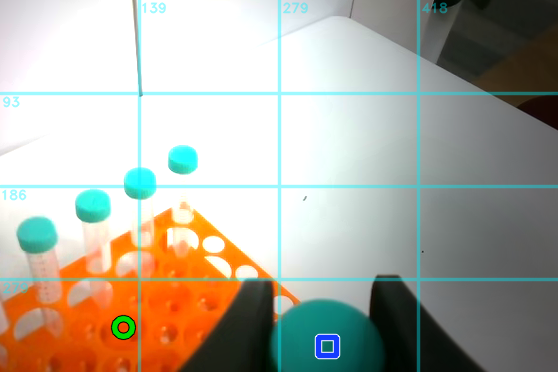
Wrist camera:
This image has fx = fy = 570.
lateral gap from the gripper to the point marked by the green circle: Left: 12 centimeters.
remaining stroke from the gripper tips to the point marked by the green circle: 19 centimeters.
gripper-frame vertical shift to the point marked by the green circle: Down: 15 centimeters.
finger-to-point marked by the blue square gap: 2 centimeters.
